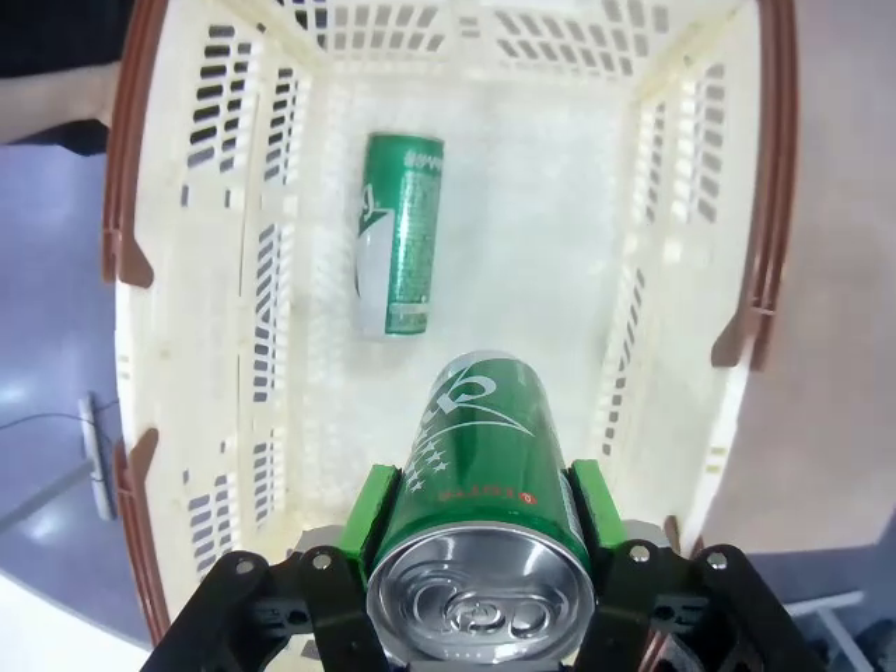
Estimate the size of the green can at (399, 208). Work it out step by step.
Actual size ≈ 12.5 cm
Edges: (387, 335), (406, 136)
Apparent size = sqrt((406 - 387)^2 + (335 - 136)^2) = 200 px
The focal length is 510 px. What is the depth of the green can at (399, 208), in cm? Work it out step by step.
Distance = focal length * actual size / apparent size = 510 * 12.5 / 200 = 31.9 cm
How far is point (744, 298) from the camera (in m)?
0.149
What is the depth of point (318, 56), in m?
0.291
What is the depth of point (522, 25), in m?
0.221
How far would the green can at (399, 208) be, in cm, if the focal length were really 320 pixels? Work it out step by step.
Distance = focal length * actual size / apparent size = 320 * 12.5 / 200 = 20.0 cm
